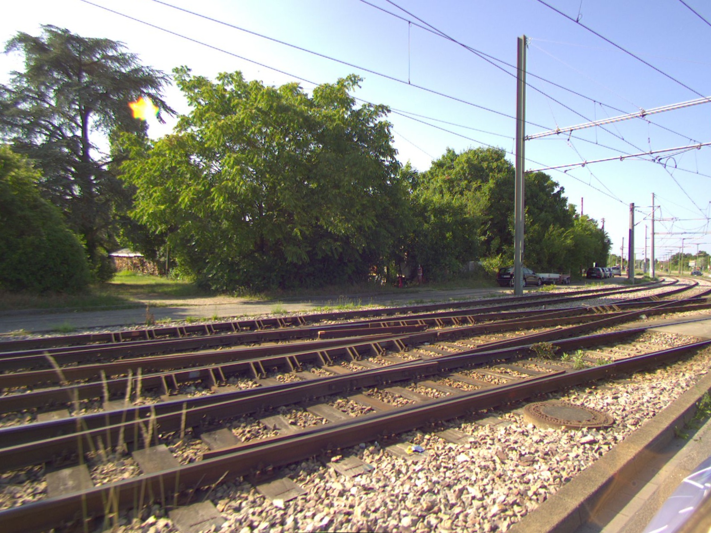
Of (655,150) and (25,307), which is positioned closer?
(25,307)

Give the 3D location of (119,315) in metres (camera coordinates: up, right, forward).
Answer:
(-1.30, -6.53, 12.05)

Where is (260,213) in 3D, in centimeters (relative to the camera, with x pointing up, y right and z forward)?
(255, -482, 2215)

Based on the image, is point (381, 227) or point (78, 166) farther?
point (78, 166)

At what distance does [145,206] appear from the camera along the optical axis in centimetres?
1786

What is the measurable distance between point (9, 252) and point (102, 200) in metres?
13.0

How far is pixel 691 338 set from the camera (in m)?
9.53

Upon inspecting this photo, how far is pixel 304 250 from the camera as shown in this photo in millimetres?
18927

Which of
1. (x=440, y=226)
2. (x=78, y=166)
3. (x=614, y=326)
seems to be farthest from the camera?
(x=440, y=226)

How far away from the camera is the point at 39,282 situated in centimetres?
1427

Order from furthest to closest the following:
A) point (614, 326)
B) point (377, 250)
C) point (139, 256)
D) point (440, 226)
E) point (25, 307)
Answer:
point (139, 256) → point (440, 226) → point (377, 250) → point (25, 307) → point (614, 326)

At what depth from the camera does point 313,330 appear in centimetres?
938

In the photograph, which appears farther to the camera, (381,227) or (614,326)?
(381,227)

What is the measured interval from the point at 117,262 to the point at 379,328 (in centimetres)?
5539

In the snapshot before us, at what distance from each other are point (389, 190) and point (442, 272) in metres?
11.2

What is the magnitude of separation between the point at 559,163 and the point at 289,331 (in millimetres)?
17037

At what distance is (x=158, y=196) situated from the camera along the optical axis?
18.5 meters

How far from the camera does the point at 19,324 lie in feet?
33.3

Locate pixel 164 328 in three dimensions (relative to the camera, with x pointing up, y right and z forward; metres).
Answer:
(-1.19, -3.82, 8.73)

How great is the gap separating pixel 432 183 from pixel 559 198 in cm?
1329

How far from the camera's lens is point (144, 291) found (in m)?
23.7

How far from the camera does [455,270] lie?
33.7 meters

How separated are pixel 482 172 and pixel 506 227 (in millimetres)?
7586
